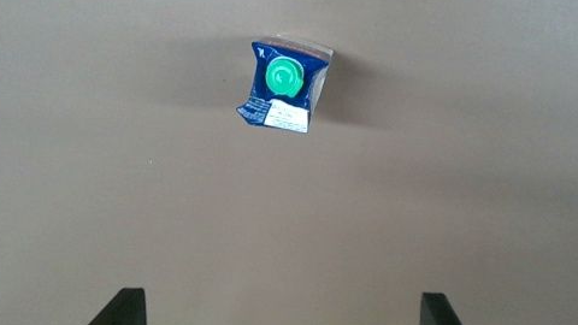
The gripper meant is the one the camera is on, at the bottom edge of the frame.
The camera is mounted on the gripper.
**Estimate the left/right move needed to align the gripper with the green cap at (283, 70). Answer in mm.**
Left by 16 millimeters.

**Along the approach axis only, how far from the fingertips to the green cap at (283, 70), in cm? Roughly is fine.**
Around 25 centimeters.

